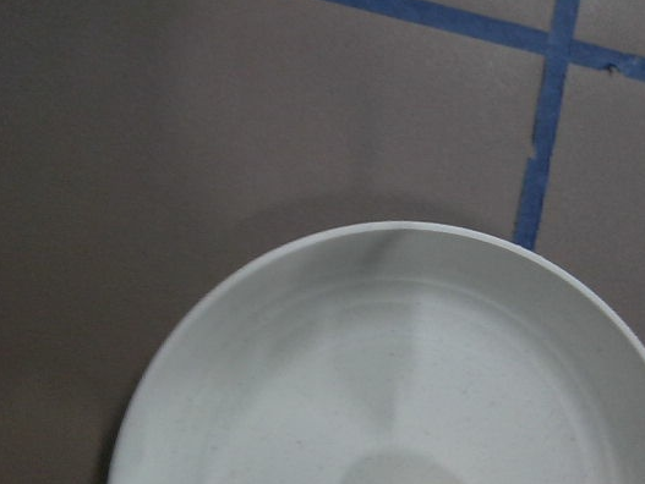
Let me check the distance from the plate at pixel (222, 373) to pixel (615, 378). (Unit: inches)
Approximately 5.8 inches.

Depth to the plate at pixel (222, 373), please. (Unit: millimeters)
The camera is 205 millimeters from the plate at pixel (222, 373).

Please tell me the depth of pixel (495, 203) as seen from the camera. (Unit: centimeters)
23.3 centimeters or so.

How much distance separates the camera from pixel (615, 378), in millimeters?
It's roughly 217 millimeters from the lens.

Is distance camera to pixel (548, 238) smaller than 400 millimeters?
Yep

